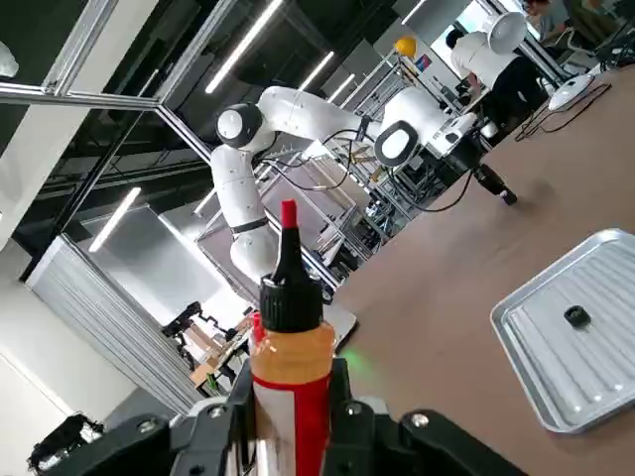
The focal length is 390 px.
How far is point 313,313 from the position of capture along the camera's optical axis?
127 millimetres

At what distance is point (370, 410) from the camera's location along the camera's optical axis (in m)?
0.107

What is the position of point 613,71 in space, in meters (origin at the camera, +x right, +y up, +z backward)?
(0.807, 0.460, -1.046)

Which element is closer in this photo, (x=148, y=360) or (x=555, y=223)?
(x=555, y=223)

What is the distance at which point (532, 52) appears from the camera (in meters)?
1.300

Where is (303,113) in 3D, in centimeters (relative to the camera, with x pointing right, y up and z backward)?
(-3.5, 27.9, -84.6)

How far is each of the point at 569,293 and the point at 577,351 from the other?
10.7 centimetres

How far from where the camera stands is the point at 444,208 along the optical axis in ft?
4.237

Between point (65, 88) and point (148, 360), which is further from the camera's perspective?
point (148, 360)

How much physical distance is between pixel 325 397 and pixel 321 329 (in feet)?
0.071

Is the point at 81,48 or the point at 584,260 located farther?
the point at 81,48

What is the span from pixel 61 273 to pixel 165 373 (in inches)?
53.77

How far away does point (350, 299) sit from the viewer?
1332mm

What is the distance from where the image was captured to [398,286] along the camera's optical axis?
104.0 centimetres

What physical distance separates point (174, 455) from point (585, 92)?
4.446ft

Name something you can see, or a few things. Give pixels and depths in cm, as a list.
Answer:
- oil bottle (292,356): 12.1 cm

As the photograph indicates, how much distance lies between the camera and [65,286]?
3629mm

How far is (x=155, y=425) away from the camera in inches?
4.11
